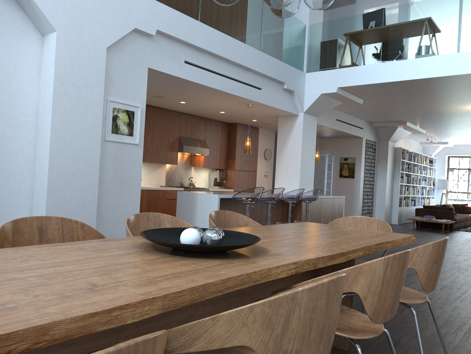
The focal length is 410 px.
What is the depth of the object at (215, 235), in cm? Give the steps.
Opposite edges: (215, 226), (215, 244)
Real span ≈ 9.4 cm
Apparent span = 244 - 226 = 18 px
Depth = focal length · real span / apparent span = 410 · 9.4 / 18 = 214.1 cm
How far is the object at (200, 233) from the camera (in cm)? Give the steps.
Opposite edges: (193, 226), (203, 243)
Real span ≈ 10.1 cm
Apparent span = √((203 - 193)² + (243 - 226)²) = 20 px
Depth = focal length · real span / apparent span = 410 · 10.1 / 20 = 207.1 cm
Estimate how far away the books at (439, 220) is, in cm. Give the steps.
Opposite edges: (431, 220), (446, 220)
Real span ≈ 43.7 cm
Apparent span = 446 - 431 = 15 px
Depth = focal length · real span / apparent span = 410 · 43.7 / 15 = 1194.5 cm
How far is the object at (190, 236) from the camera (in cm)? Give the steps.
Opposite edges: (179, 237), (200, 237)
Real span ≈ 10.0 cm
Apparent span = 200 - 179 = 21 px
Depth = focal length · real span / apparent span = 410 · 10.0 / 21 = 195.2 cm
